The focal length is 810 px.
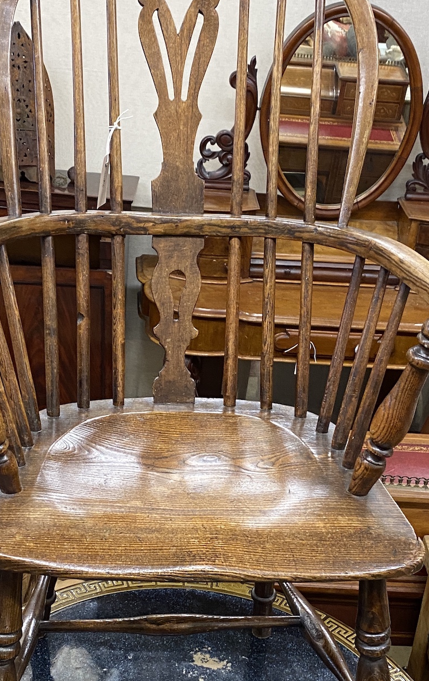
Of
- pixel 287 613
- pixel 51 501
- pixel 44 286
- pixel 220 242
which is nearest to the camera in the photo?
pixel 51 501

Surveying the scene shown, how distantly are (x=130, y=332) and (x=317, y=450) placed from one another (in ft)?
5.03

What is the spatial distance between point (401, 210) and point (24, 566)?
1.69 meters

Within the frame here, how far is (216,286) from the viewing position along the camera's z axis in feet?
6.97

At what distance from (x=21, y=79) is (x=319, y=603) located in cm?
146

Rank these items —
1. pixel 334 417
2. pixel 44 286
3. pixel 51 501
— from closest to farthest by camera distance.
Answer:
1. pixel 51 501
2. pixel 44 286
3. pixel 334 417

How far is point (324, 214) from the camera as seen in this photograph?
224 centimetres

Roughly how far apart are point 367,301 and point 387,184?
0.34 m

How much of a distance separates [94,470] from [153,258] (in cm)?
130

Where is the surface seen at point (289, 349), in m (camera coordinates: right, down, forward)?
(0.19, 0.02, 2.02)

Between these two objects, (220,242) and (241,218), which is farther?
(220,242)

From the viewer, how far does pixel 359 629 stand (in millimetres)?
1050

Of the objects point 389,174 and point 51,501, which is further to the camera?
point 389,174

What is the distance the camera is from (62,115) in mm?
2429

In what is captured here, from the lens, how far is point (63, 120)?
7.98 ft

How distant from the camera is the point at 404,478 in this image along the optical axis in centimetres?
176

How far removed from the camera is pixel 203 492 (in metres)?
1.11

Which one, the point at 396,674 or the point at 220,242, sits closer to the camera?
the point at 396,674

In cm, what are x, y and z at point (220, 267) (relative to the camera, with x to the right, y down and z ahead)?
(1, -19, 212)

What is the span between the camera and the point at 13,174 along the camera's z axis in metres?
1.23

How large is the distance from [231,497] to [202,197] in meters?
0.54

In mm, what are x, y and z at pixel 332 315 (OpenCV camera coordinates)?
(292, -60, 2045)

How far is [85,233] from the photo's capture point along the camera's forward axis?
1.34 meters
